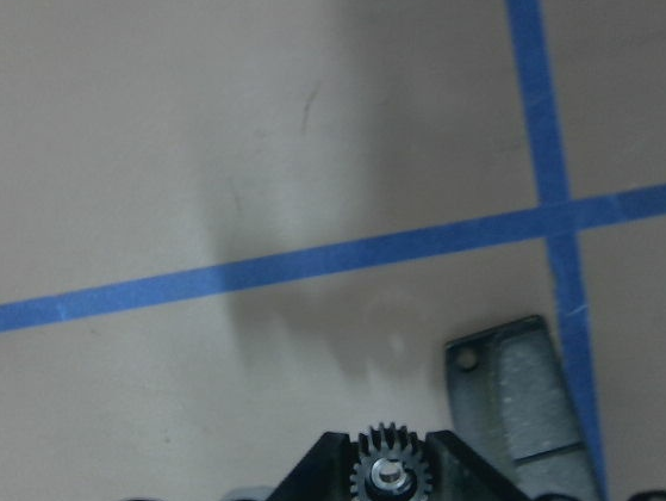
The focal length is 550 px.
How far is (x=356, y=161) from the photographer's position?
177mm

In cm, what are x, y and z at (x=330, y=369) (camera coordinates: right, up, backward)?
(-0.1, -4.1, -19.2)

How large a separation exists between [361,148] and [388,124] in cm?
1.1

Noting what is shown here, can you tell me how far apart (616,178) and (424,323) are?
0.251 ft

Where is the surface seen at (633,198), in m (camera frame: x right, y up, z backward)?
(0.096, 0.017, -0.174)

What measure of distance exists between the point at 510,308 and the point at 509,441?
4.5cm

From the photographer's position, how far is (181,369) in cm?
19.6

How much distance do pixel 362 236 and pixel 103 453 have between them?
0.13 meters

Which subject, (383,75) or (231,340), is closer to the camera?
(383,75)

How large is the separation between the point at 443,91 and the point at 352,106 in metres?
0.03

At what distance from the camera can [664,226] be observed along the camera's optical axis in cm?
17.6

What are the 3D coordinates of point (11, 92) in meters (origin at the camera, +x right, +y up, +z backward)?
(-0.103, 0.051, -0.179)

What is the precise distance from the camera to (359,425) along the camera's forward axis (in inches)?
7.70

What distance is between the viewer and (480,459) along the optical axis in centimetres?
12.4

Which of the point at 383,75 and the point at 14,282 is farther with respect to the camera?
the point at 14,282

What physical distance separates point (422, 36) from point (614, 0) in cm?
5.7

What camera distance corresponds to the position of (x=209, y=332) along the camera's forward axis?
0.630ft

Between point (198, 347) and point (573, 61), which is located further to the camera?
point (198, 347)

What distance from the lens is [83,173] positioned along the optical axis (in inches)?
7.22

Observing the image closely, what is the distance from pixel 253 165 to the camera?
179mm

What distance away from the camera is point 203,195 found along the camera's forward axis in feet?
0.60
